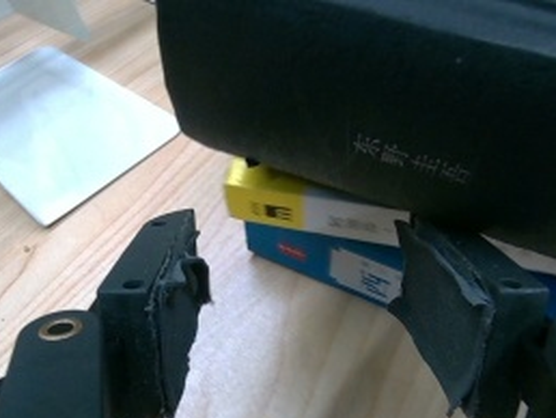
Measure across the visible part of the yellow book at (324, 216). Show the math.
Actual size ≈ 4.2 cm
Edges: (225, 184), (395, 239)
Size in the image = √((395 − 225)² + (239 − 184)²) = 179 px
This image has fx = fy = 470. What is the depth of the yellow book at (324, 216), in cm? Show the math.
Depth = focal length × actual size / size in the image = 470 × 4.2 / 179 = 11.0 cm
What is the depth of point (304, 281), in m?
0.174
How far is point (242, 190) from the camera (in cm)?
11.7
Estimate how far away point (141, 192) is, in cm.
20.8
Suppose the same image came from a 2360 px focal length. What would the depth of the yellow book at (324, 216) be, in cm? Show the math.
Depth = focal length × actual size / size in the image = 2360 × 4.2 / 179 = 55.4 cm
